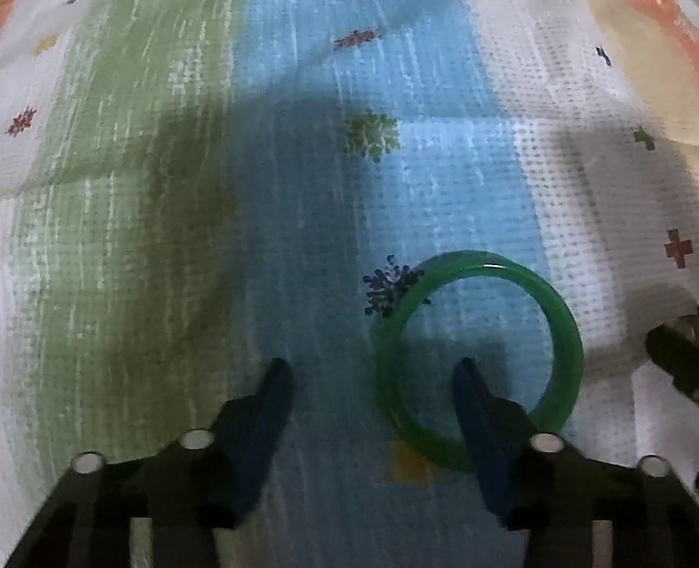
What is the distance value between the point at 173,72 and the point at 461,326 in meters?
0.165

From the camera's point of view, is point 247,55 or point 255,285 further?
point 247,55

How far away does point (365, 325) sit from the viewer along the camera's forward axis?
12.6 cm

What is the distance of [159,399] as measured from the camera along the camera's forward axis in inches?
4.55

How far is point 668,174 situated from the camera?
14.0cm

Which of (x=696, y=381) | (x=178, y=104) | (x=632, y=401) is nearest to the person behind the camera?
(x=696, y=381)

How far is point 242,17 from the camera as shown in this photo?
156 mm

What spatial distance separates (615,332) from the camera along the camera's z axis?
0.407 feet

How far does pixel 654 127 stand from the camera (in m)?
0.147

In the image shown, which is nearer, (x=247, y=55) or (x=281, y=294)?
(x=281, y=294)

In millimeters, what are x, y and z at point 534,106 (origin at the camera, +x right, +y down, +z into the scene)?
(82, -79, 145)

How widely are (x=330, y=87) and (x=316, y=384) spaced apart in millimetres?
114

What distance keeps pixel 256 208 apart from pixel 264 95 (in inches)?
2.03

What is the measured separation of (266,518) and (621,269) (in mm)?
163

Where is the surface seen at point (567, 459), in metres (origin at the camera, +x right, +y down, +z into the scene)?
(0.045, 0.038, 0.066)

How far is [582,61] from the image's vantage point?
0.152m

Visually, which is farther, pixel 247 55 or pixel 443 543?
pixel 247 55

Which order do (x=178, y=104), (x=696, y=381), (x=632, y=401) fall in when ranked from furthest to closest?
(x=178, y=104), (x=632, y=401), (x=696, y=381)

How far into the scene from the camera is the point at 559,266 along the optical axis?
0.425ft

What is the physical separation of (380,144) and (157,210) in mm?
88

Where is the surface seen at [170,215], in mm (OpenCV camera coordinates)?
(-67, -25, 131)

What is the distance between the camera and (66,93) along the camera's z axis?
143mm

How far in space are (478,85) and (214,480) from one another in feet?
0.559
